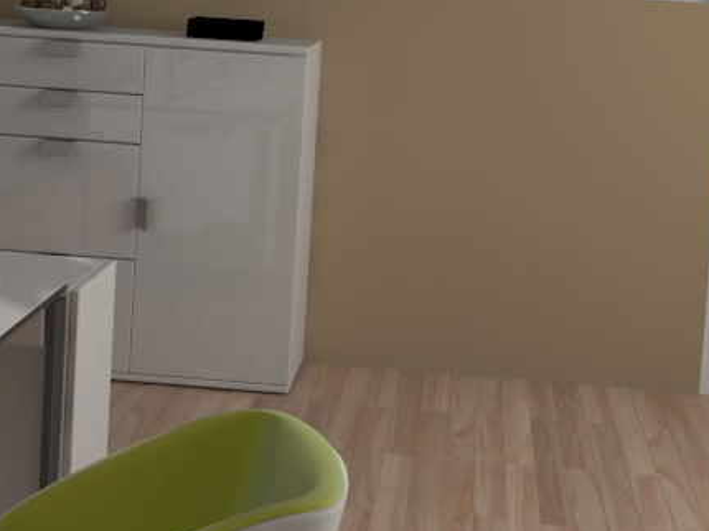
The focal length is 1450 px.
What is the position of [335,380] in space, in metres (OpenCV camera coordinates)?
(-0.06, 0.37, 4.84)

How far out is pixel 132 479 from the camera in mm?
1946

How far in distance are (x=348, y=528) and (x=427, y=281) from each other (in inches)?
55.0

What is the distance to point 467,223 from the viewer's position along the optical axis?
16.0 feet

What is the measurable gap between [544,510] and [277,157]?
1.36 m

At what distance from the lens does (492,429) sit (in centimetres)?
445

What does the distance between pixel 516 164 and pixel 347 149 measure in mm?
568

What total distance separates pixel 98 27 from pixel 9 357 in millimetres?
1914

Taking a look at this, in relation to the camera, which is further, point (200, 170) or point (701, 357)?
point (701, 357)

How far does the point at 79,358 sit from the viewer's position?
10.2 ft

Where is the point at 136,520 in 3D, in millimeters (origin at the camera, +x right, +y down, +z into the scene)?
(-283, 326, 1963)

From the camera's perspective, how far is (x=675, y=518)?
385 cm

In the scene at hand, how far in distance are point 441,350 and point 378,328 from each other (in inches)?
8.8

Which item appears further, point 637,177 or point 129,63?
point 637,177

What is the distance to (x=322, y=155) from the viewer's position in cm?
486

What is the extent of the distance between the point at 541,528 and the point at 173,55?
1.80m

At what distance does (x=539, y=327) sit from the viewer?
492 cm

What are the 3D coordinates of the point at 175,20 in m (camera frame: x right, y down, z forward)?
(-0.60, -0.81, 4.80)

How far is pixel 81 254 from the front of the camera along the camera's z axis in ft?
15.1

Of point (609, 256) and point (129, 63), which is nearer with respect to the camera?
point (129, 63)

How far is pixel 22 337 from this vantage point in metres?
3.01
